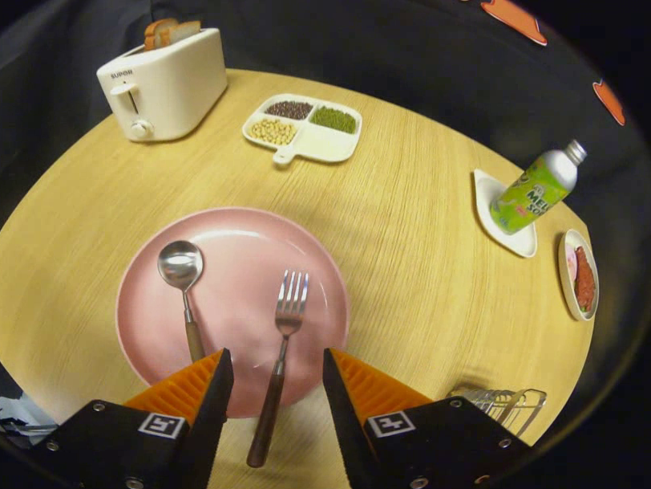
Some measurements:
What's nearer the camera in this picture, the spot at <224, 99> or the pink plate at <240, 230>? Reply in plain English. Answer: The pink plate at <240, 230> is closer.
Compute the depth of the spot at <308, 186> in camera coordinates. [metres] Reply in plain English. Answer: The spot at <308, 186> sits about 0.307m away.
Give me the depth of the spot at <178, 277>. [metres] Reply in plain English. Answer: 0.210m.
Estimate the true distance between the pink plate at <240, 230> and the spot at <170, 287>. [metres] Reply in plain English. Answer: It's about 0.094m.
From where the camera stands, is the spot at <260, 115> or the spot at <293, 372> closer? Reply in plain English. Answer: The spot at <293, 372> is in front.
please estimate depth for the spot at <170, 287>
[metres] Reply in plain English. Answer: Depth: 0.212m.
camera to the spot at <92, 320> distance pls
[metres] Reply in plain English. Answer: Depth: 0.184m.
How far does the spot at <293, 372> sit from the spot at <224, 99>? [metres] Reply in plain English. Answer: Best guess: 0.501m.
